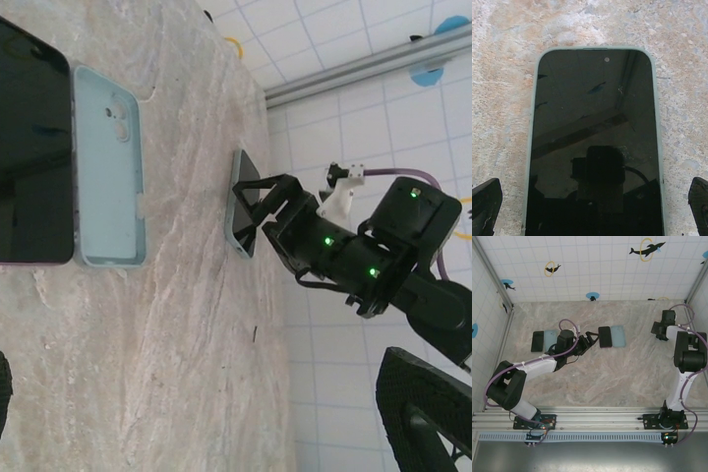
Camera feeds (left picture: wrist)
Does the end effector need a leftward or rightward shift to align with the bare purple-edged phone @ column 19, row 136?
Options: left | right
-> left
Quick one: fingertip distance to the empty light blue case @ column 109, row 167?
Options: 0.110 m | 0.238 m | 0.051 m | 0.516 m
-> 0.238 m
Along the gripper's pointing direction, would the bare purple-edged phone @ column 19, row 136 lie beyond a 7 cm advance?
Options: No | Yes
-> Yes
